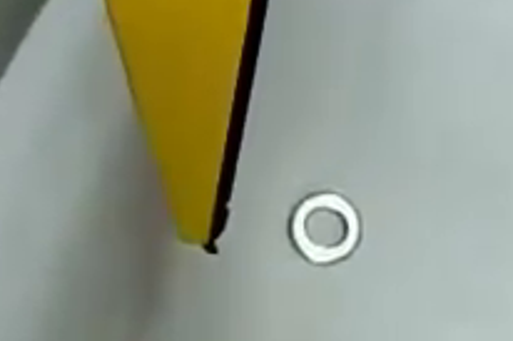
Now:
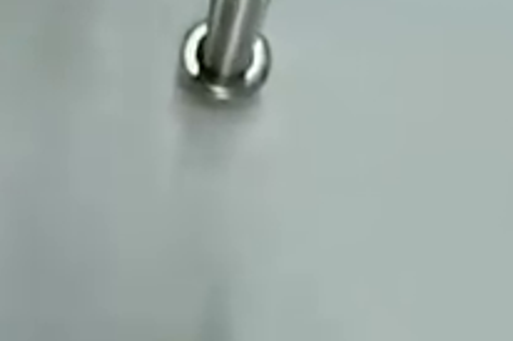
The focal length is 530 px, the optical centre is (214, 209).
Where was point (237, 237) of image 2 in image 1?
out of view
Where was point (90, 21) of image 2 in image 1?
out of view
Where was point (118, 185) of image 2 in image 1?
out of view
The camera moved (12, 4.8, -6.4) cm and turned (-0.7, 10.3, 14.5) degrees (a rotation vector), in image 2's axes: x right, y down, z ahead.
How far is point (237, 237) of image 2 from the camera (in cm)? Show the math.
In image 1: out of view, so can't triangulate
Depth by eye: about 20.0 cm
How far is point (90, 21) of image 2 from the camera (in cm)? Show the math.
In image 1: out of view, so can't triangulate
Depth by eye: about 21.9 cm
